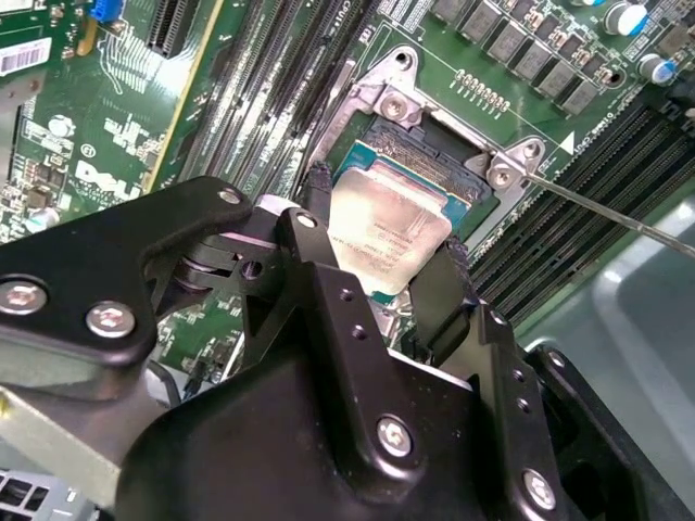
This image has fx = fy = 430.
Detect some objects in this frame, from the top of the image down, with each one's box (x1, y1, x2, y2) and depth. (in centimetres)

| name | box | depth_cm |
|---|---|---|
| green circuit board | [0, 0, 695, 371] | 15.4 |
| black memory slot | [147, 0, 200, 59] | 12.7 |
| silver cylindrical capacitor | [604, 1, 648, 36] | 12.2 |
| silver cylindrical capacitor | [637, 53, 678, 85] | 12.9 |
| silver cylindrical capacitor | [48, 115, 75, 139] | 15.5 |
| metal CPU socket | [329, 162, 452, 295] | 14.6 |
| thin metal rod | [525, 173, 695, 259] | 10.7 |
| silver cylindrical capacitor | [24, 207, 60, 233] | 17.5 |

